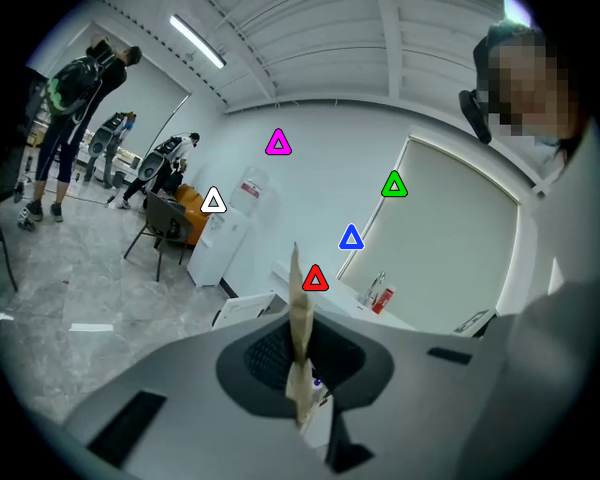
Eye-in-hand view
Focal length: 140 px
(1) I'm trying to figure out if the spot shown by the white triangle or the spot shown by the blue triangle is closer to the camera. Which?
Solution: The spot shown by the blue triangle.
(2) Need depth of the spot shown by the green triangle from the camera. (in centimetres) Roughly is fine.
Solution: 118 cm.
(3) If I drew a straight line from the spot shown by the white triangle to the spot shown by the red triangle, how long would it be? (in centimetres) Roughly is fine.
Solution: 187 cm.
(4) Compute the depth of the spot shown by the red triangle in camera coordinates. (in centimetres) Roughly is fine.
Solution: 97 cm.
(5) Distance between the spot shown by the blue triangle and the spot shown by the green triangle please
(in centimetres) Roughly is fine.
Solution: 72 cm.
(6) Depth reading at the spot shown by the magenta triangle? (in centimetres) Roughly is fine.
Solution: 165 cm.
